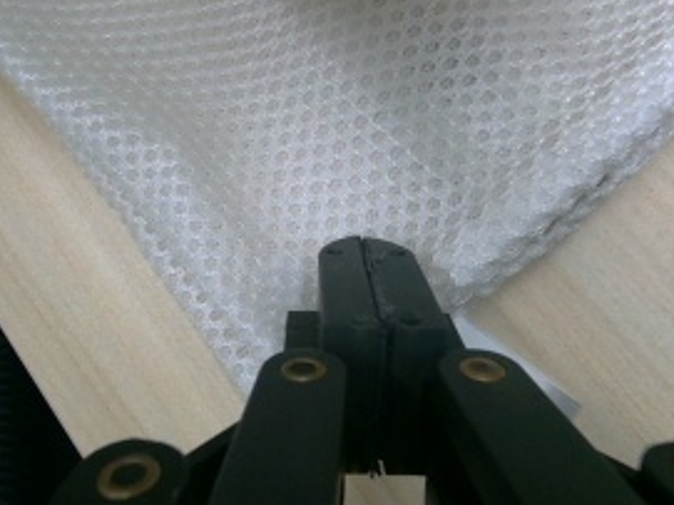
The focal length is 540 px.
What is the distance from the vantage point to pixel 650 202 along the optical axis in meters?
0.108

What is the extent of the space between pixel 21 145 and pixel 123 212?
3.8 cm

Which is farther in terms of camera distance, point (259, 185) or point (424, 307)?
point (259, 185)

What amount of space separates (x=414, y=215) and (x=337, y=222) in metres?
0.016

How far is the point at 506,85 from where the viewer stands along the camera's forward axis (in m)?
0.112

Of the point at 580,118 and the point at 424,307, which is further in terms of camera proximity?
the point at 580,118

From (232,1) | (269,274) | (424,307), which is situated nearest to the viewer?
(424,307)

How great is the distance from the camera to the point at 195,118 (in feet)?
0.399

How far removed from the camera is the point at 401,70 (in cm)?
11.6

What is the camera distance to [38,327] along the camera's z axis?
0.125 m

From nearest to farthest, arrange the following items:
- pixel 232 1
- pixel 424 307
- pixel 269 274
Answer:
pixel 424 307 < pixel 269 274 < pixel 232 1

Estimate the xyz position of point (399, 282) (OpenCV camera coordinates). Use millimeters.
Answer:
(9, 4, 80)

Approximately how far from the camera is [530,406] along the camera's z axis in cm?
5.7

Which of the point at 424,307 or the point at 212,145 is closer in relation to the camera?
the point at 424,307

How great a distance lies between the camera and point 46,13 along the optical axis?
0.131m

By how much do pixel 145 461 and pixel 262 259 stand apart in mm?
57

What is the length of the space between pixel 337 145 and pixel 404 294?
50 millimetres

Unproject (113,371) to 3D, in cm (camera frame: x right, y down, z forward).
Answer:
(-5.1, 2.7, 12.1)

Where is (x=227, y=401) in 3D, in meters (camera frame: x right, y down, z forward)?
(-0.024, 0.032, 0.117)

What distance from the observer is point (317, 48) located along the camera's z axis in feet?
0.394

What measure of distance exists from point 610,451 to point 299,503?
0.274ft

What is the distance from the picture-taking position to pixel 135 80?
124 mm
